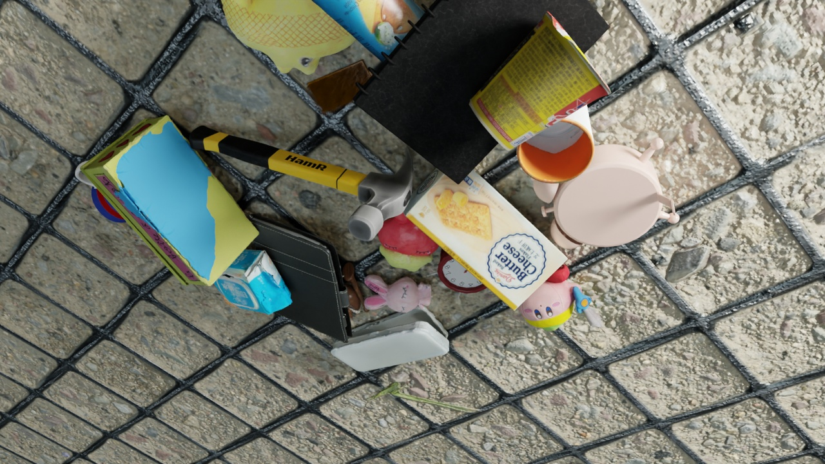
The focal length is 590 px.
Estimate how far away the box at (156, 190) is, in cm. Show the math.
Edges: (115, 140), (235, 260)
True span ≈ 23.8 cm
Span in pixels = sqrt((235 - 115)^2 + (260 - 140)^2) = 170 px
Depth = focal length * true span / span in pixels = 590 * 23.8 / 170 = 82.6 cm
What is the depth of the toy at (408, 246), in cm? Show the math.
Edges: (384, 221), (429, 262)
True span ≈ 8.8 cm
Span in pixels = sqrt((429 - 384)^2 + (262 - 221)^2) = 61 px
Depth = focal length * true span / span in pixels = 590 * 8.8 / 61 = 85.1 cm
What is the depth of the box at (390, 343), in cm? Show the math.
Edges: (331, 353), (444, 328)
True span ≈ 19.9 cm
Span in pixels = sqrt((444 - 331)^2 + (353 - 328)^2) = 116 px
Depth = focal length * true span / span in pixels = 590 * 19.9 / 116 = 101.2 cm
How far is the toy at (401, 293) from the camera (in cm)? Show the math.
Edges: (364, 284), (431, 288)
True span ≈ 10.6 cm
Span in pixels = sqrt((431 - 364)^2 + (288 - 284)^2) = 67 px
Depth = focal length * true span / span in pixels = 590 * 10.6 / 67 = 93.3 cm
